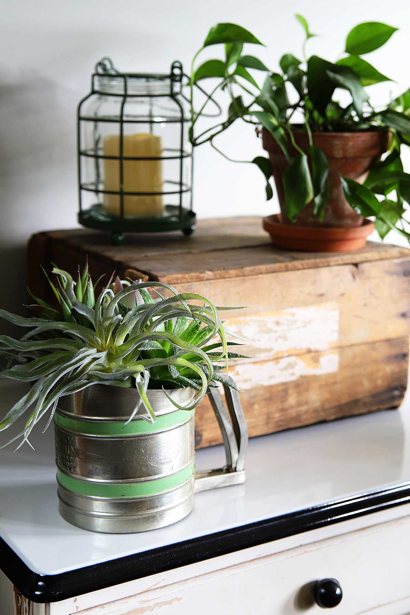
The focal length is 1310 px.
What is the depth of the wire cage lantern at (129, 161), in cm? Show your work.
Opposite edges: (109, 58), (112, 240)
Physical span: about 23.5 cm
Apparent span = sqrt((112 - 109)^2 + (240 - 58)^2) = 182 px
Distance from the camera = focal length * physical span / apparent span = 1310 * 23.5 / 182 = 169.1 cm
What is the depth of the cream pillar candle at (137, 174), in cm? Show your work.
Opposite edges: (134, 134), (134, 216)
Physical span: about 10.5 cm
Apparent span = 216 - 134 = 82 px
Distance from the camera = focal length * physical span / apparent span = 1310 * 10.5 / 82 = 167.7 cm
